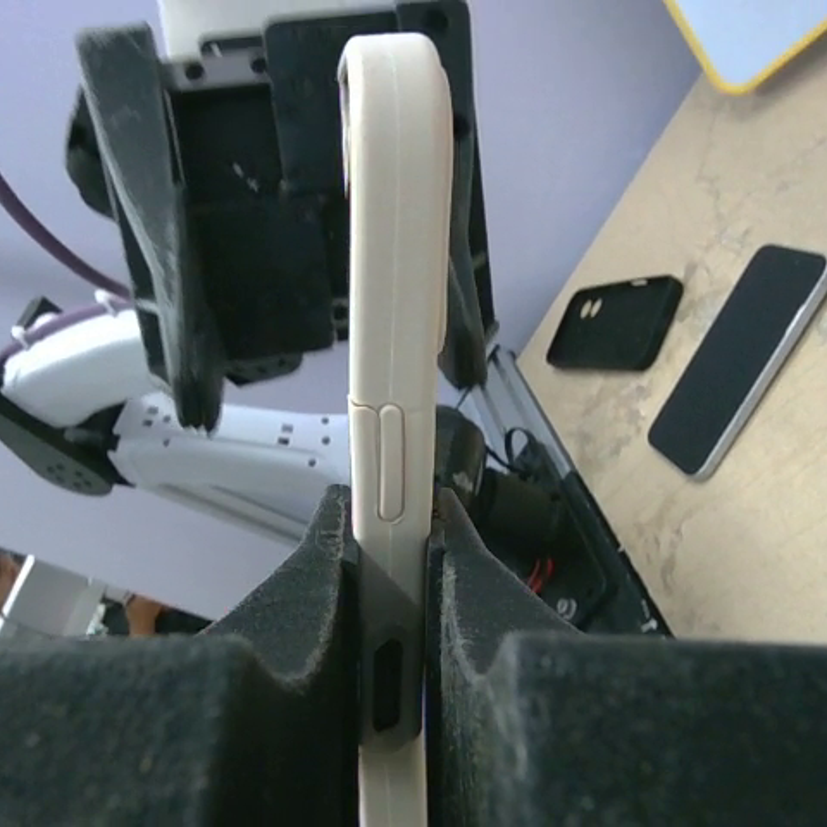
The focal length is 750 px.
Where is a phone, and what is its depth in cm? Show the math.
Position in the image: (788, 279)
Edges: (675, 465), (803, 252)
Size in the image = sqrt((803 - 675)**2 + (465 - 252)**2) = 249 px
Actual size ~ 14.3 cm
Depth = focal length * actual size / size in the image = 750 * 14.3 / 249 = 43.1 cm
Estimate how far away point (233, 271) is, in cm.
23.5
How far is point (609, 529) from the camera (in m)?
0.51
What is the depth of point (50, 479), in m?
0.55
